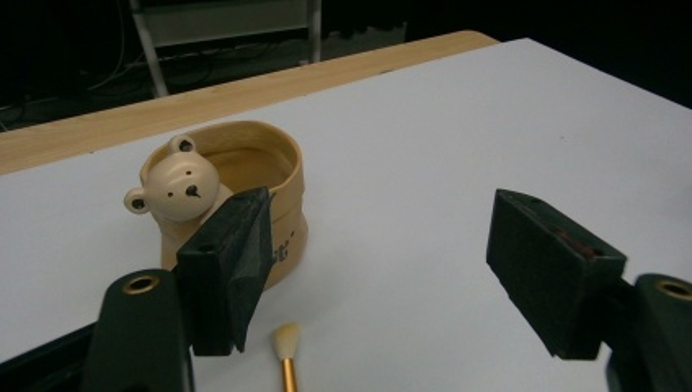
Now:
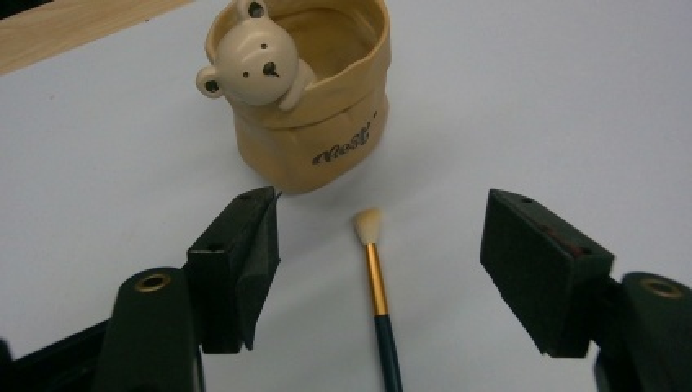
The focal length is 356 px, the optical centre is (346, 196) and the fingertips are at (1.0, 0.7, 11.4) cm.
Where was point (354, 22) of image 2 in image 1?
[276, 159]
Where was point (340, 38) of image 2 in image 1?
[265, 170]
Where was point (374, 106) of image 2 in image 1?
[291, 226]
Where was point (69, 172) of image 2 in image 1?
out of view
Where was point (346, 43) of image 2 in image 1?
[271, 174]
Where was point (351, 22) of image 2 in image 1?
[273, 159]
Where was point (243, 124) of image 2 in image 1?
[168, 242]
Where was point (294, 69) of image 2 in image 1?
[215, 192]
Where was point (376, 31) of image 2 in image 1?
[292, 165]
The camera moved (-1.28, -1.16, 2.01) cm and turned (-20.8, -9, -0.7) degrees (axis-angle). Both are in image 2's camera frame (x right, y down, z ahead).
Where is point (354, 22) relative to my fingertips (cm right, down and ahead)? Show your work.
In image 1: (276, 159)
Lens distortion: small
With the camera's turn undone = (276, 159) rotated by (20.8, 9, 0.7) degrees = (330, 18)
Parallax in x = 330 - 354 = -24 px
Pixels from centre = 330 - 346 = -16 px
Depth = (focal length · move right - pixels from centre · move ahead) / parallax = (356 · (-1.28) - (-16) · 2.01) / (-24) = (-455.68 - (-32.16)) / (-24) = -423.52 / (-24) = 17.6 cm
Right of the camera = (x - centre x) · depth / focal length = (354 - 346) · 17.6 / 356 = 0.4 cm
Down from the camera = (y - centre y) · depth / focal length = (22 - 196) · 17.6 / 356 = -8.6 cm
From the fingertips = (right, down, depth) - fingertips = (0.4, -8.6, 17.6) - (1.0, 0.7, 11.4) = (-0.6, -9.3, 6.2) cm
Is that point where the fingertips would close? no
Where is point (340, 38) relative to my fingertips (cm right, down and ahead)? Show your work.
In image 1: (265, 170)
Lens distortion: small
With the camera's turn undone = (265, 170) rotated by (20.8, 9, 0.7) degrees = (319, 32)
Parallax in x = 319 - 340 = -21 px
Pixels from centre = 319 - 346 = -27 px
Depth = (focal length · move right - pixels from centre · move ahead) / parallax = (356 · (-1.28) - (-27) · 2.01) / (-21) = (-455.68 - (-54.27)) / (-21) = -401.41 / (-21) = 19.1 cm
Right of the camera = (x - centre x) · depth / focal length = (340 - 346) · 19.1 / 356 = -0.3 cm
Down from the camera = (y - centre y) · depth / focal length = (38 - 196) · 19.1 / 356 = -8.5 cm
From the fingertips = (right, down, depth) - fingertips = (-0.3, -8.5, 19.1) - (1.0, 0.7, 11.4) = (-1.3, -9.2, 7.7) cm
Is that point where the fingertips would close? no
